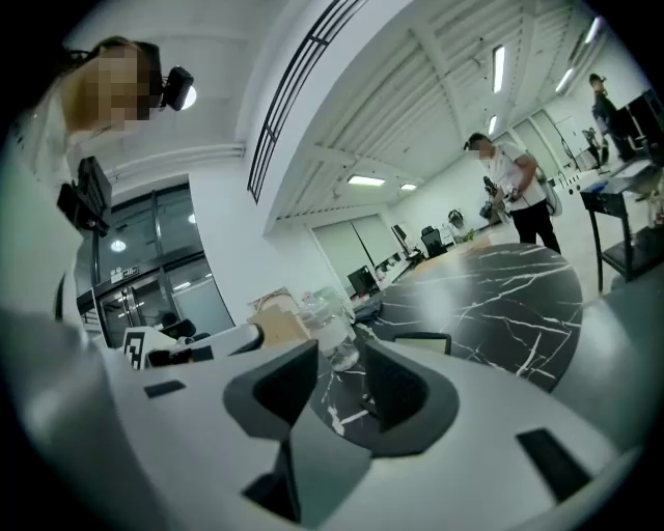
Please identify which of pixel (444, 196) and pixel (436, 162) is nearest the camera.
pixel (436, 162)
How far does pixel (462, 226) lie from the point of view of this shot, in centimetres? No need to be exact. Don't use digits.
four hundred forty-three centimetres
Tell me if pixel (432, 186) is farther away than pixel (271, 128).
yes
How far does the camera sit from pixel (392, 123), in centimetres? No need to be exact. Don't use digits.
two hundred centimetres
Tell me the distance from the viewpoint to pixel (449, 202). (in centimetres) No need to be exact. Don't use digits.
four hundred sixty-four centimetres
